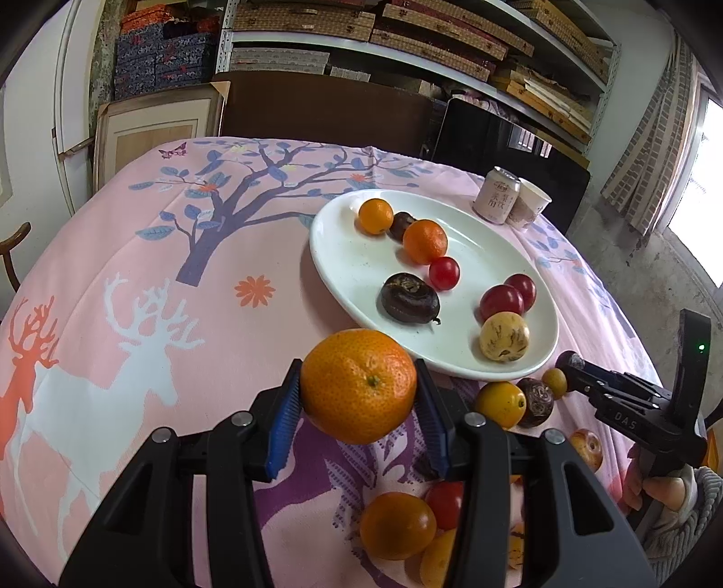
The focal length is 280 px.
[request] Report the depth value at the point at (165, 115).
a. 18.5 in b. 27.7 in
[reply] b
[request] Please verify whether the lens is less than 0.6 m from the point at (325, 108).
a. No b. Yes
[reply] a
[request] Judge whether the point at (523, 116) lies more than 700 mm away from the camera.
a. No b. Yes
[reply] b
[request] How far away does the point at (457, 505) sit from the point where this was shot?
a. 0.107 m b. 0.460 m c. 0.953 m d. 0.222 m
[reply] a
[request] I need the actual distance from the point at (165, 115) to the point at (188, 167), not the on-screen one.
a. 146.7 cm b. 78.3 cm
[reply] b
